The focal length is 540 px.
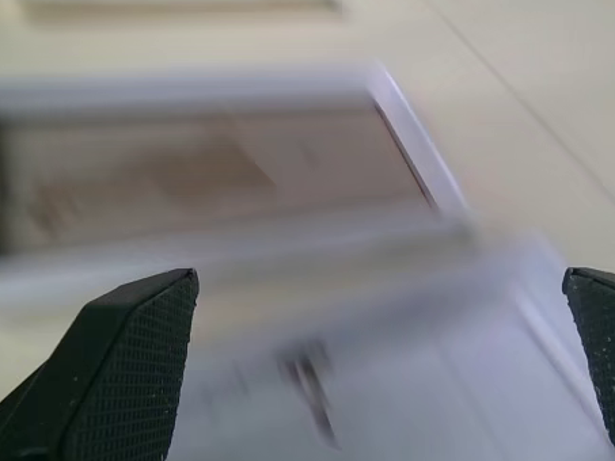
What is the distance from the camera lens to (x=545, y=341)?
0.682 feet

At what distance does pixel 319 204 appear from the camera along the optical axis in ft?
0.755

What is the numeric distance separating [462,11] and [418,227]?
209 mm

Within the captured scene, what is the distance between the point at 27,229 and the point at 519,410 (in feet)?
0.621

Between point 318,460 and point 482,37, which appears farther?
point 482,37

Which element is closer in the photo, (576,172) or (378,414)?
(378,414)

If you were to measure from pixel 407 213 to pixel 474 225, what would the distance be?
3.2cm

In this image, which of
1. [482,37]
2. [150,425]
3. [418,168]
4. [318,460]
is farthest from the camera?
[482,37]

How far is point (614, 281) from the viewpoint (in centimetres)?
8.5

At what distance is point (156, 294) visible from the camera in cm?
8.4

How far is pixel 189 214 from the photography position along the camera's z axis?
21.4cm

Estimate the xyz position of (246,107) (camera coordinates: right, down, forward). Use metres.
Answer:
(-0.029, -0.058, 0.258)

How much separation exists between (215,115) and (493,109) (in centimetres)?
15.6

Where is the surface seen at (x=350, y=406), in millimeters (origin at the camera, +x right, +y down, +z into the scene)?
(15, 60, 179)

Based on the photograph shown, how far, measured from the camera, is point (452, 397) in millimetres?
187

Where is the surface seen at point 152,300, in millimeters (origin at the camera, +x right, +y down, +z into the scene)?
(-23, 11, 81)

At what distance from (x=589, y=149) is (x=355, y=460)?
0.735 ft

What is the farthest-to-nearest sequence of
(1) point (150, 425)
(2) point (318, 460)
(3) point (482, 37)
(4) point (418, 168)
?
1. (3) point (482, 37)
2. (4) point (418, 168)
3. (2) point (318, 460)
4. (1) point (150, 425)

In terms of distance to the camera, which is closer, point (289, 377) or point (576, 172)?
point (289, 377)

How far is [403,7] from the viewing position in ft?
1.159

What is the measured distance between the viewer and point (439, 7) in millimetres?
363

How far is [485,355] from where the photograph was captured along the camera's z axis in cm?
20.0
